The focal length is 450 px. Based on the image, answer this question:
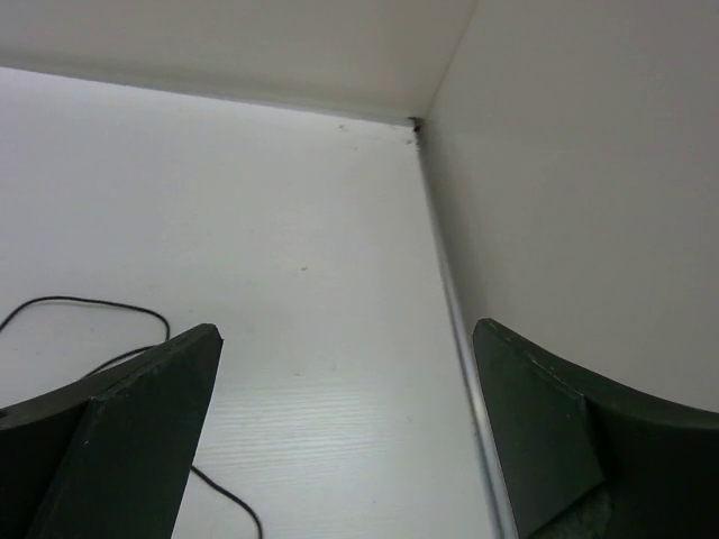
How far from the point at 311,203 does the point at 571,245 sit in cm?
30.0

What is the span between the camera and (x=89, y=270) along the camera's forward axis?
1.432 ft

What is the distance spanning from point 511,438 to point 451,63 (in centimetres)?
63.4

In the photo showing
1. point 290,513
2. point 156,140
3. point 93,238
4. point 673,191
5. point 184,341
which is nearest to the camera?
point 184,341

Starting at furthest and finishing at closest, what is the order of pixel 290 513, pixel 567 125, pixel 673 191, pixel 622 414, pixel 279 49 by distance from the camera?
pixel 279 49 → pixel 567 125 → pixel 290 513 → pixel 673 191 → pixel 622 414

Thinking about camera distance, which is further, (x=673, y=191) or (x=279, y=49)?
(x=279, y=49)

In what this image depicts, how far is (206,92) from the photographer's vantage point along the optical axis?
612mm

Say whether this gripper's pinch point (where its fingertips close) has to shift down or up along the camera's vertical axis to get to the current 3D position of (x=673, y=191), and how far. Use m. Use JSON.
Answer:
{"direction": "up", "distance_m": 0.078}

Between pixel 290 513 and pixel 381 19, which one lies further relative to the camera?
pixel 381 19

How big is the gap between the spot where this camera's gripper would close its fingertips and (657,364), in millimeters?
287

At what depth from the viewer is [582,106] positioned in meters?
0.401

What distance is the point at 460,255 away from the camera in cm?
58.1

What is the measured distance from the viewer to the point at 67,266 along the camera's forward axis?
0.432 meters

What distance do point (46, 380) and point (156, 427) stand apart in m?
0.357

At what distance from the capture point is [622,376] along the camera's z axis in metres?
0.350

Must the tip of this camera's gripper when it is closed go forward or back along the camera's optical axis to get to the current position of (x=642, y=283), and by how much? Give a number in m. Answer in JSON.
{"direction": "forward", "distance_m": 0.189}

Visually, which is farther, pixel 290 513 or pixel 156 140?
pixel 156 140

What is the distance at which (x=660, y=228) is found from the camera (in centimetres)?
32.6

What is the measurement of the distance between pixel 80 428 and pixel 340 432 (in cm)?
36.7

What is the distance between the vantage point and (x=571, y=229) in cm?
40.9

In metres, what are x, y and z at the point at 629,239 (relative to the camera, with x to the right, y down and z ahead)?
(0.213, -0.026, 0.350)

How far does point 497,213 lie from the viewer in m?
0.520

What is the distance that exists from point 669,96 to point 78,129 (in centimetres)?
59.6

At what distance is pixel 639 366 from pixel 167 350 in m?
0.349

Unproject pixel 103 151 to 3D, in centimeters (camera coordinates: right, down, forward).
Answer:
(-30.1, -14.2, 51.3)

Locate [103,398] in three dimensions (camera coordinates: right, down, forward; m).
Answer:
(-0.050, 0.024, 0.085)

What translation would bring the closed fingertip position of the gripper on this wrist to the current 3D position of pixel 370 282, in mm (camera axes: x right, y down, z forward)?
(15, -8, 367)
